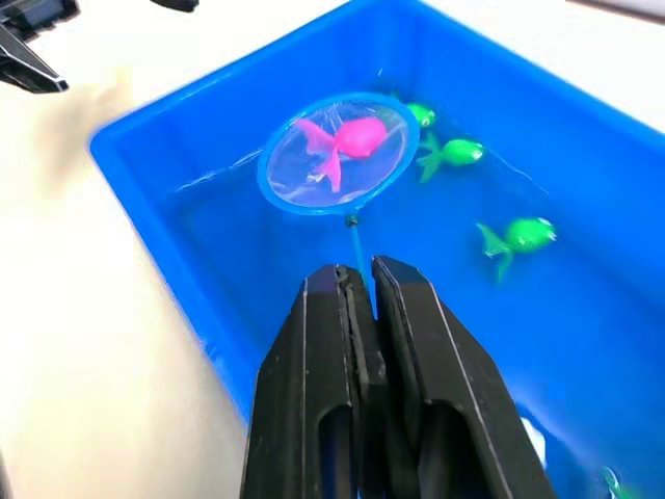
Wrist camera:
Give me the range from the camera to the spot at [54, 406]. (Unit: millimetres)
Approx. 205 millimetres.
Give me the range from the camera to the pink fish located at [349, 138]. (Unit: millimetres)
Approx. 192 millimetres.
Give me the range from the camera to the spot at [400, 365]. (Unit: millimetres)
Approx. 62 millimetres.
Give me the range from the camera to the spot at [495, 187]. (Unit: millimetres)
Approx. 220 millimetres.
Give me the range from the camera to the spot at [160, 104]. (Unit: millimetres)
Approx. 209 millimetres.
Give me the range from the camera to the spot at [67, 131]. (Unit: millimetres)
Approx. 325 millimetres.
